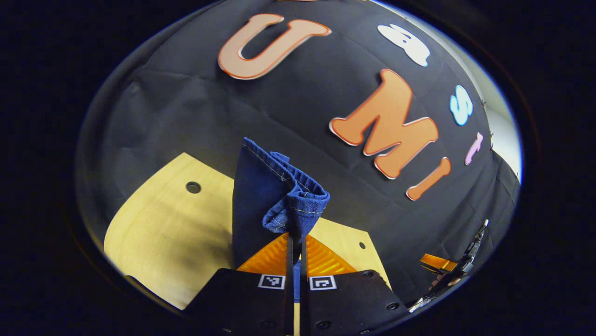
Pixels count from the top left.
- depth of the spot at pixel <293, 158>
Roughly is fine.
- 484 mm
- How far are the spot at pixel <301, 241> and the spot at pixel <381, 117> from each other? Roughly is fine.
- 458 mm
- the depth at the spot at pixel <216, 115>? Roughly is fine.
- 408 mm
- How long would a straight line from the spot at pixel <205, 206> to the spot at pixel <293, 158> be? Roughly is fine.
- 360 mm
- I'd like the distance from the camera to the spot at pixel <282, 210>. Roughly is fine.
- 124 mm
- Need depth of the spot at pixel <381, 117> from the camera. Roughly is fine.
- 387 mm
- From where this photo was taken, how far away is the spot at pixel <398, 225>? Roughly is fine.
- 785 mm
